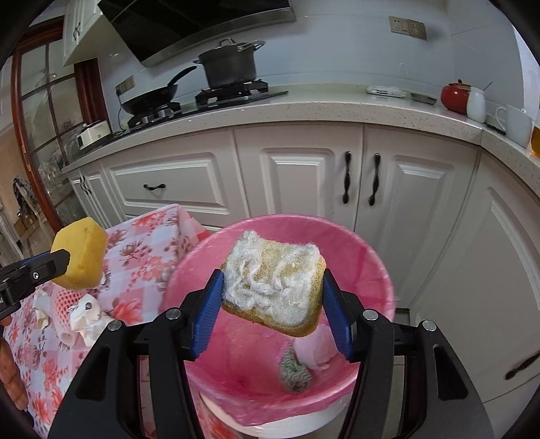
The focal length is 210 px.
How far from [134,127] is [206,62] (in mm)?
441

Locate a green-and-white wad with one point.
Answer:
[295,371]

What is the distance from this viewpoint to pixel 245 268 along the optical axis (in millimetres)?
119

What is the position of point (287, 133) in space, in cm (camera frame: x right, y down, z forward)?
(3.4, -19.3, 41.7)

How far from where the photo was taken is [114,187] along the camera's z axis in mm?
773

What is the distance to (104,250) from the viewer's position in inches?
4.94

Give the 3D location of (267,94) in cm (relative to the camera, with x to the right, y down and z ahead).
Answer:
(-1.3, -43.6, 61.2)

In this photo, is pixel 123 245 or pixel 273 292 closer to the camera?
pixel 273 292

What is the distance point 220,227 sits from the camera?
682 mm

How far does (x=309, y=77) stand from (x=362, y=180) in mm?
656

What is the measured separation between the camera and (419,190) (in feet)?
1.277

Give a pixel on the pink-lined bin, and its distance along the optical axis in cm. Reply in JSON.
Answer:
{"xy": [371, 270], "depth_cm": 20.6}

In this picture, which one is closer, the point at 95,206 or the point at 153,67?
the point at 153,67

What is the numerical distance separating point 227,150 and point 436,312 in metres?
0.756

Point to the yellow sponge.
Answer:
(81,257)

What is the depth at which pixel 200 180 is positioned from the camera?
1.899 ft

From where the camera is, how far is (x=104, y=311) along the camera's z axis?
0.249 metres

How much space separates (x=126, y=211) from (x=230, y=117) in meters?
0.803

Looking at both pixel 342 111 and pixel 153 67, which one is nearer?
pixel 342 111

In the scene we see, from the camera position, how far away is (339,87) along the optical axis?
0.738 m
